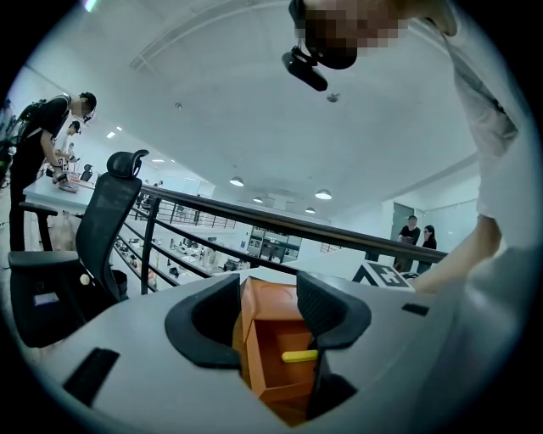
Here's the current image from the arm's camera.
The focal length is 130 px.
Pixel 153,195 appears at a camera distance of 0.73 m.
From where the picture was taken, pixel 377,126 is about 1.94 m away.
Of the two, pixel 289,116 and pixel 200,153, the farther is pixel 200,153.
